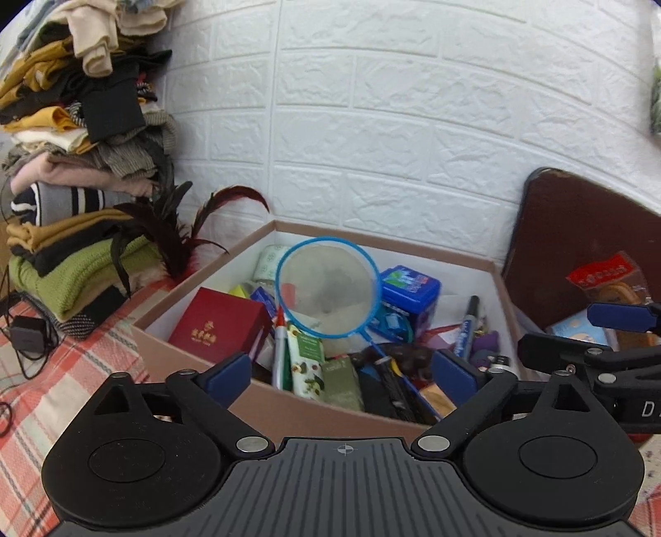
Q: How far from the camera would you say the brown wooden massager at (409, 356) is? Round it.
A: Approximately 10 in
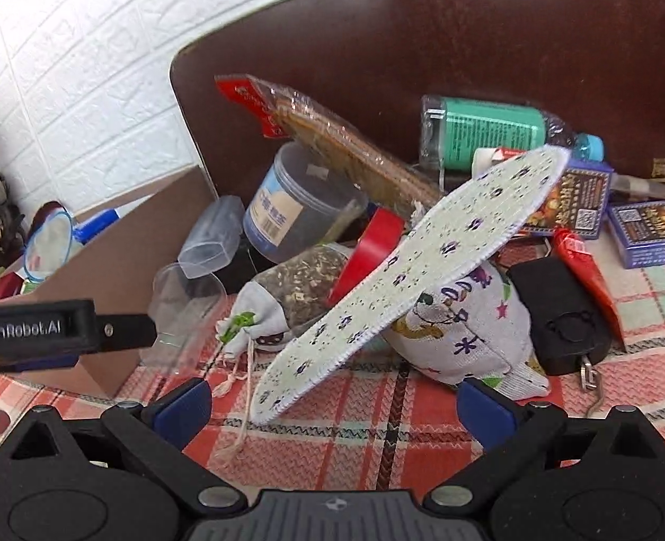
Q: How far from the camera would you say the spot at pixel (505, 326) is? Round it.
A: Approximately 7 in
